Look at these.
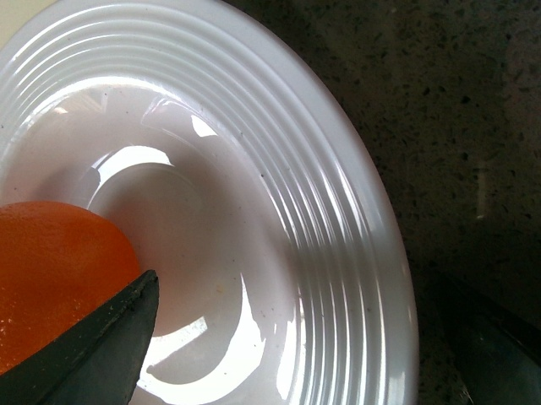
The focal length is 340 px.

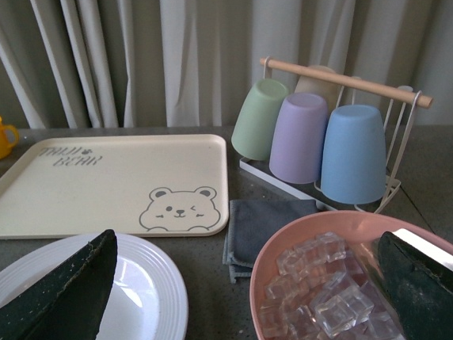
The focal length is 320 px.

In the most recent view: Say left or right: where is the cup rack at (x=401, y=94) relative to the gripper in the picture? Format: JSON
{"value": "right"}

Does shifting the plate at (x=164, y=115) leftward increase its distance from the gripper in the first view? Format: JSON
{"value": true}

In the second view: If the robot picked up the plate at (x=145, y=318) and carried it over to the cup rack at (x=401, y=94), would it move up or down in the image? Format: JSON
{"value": "up"}

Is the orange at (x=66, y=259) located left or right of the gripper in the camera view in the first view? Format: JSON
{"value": "left"}

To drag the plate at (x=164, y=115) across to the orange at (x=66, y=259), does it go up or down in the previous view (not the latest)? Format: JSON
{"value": "down"}

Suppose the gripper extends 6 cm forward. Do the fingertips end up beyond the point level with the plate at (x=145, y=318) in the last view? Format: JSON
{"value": false}

